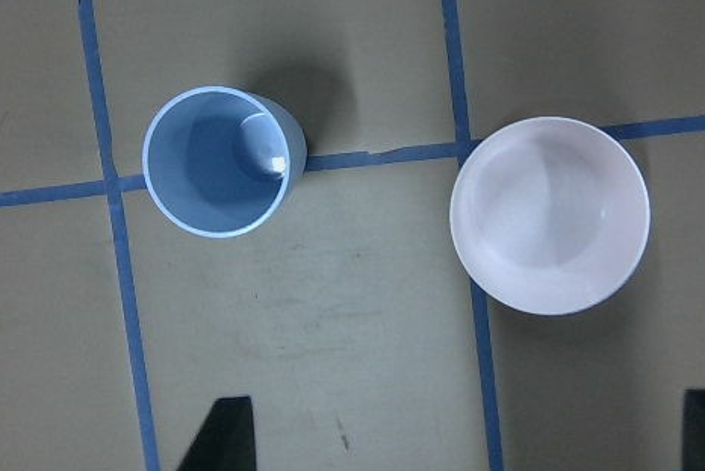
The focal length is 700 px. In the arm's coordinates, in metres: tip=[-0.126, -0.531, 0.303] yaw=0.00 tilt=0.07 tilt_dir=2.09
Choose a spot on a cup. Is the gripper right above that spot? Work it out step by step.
Cup: at (226, 152)
Where the gripper would land: (449, 226)
Error right in the image ~ -0.147 m
Error up in the image ~ 0.047 m
Image right, in the arm's axes = (cos(yaw), sin(yaw)) = (cos(0.00), sin(0.00)) = (1.000, 0.000)
Image up, in the arm's axes = (-sin(yaw), cos(yaw)) = (0.000, 1.000)
Move = error right * image right + error up * image up = -0.147 * (1.000, 0.000) + 0.047 * (0.000, 1.000) = (-0.147, 0.047) m
Goal = tip + move = (-0.126, -0.531) + (-0.147, 0.047) = (-0.273, -0.484) m
Distance to move = sqrt((-0.147)**2 + 0.047**2) = 0.154 m
Lined up (within 0.02 m)? 0.154 >= 0.02, so no
